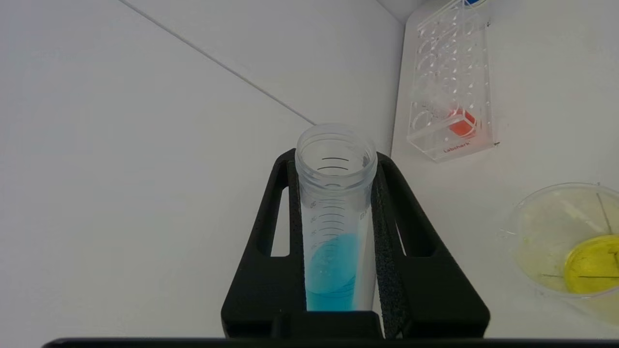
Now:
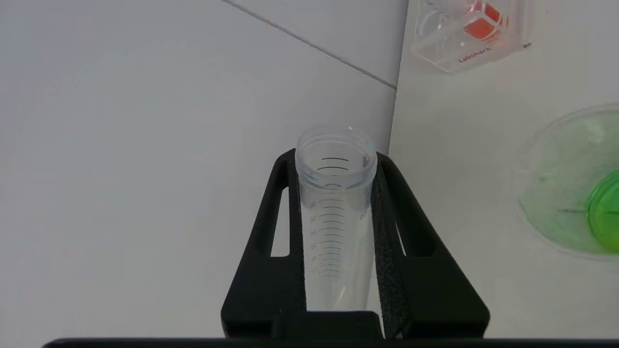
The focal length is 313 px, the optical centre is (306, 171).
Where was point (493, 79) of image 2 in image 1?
[472, 168]
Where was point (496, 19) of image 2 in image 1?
[473, 122]
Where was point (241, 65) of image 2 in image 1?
[263, 139]
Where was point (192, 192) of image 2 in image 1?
[211, 247]
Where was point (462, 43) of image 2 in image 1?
[446, 138]
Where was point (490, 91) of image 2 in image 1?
[471, 177]
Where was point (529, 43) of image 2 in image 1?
[498, 142]
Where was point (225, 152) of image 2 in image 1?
[243, 213]
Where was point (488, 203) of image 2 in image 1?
[478, 272]
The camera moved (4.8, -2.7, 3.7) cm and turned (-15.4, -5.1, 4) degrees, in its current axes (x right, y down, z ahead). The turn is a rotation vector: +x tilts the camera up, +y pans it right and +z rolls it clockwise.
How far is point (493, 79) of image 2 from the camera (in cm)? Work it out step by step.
Match in image 1: (472, 168)
Lens distortion: small
With the camera's turn undone = (472, 168) rotated by (15.4, 5.1, -4) degrees = (515, 65)
Disparity in x = 515 - 493 = 22 px
Pixels from centre = 515 - 306 = 209 px
Depth = (focal length × move right - pixels from centre × move ahead) / disparity = (313 × 4.8 - 209 × 3.7) / 22 = (1502.4 - 773.3) / 22 = 729.1 / 22 = 33.1 cm
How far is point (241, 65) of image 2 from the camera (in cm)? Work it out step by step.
Match in image 1: (263, 139)
Lens distortion: small
With the camera's turn undone = (263, 139) rotated by (15.4, 5.1, -4) degrees = (284, 52)
Disparity in x = 284 - 241 = 43 px
Pixels from centre = 284 - 306 = -22 px
Depth = (focal length × move right - pixels from centre × move ahead) / disparity = (313 × 4.8 - (-22) × 3.7) / 43 = (1502.4 - (-81.4)) / 43 = 1583.8 / 43 = 36.8 cm
